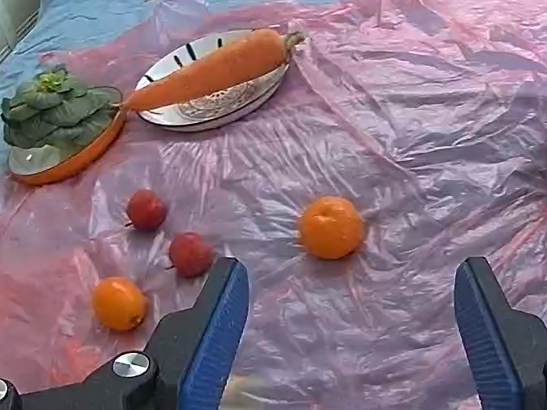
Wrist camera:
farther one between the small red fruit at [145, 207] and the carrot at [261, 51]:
the carrot
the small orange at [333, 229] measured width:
1.8 inches
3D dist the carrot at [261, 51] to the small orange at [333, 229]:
10.4 inches
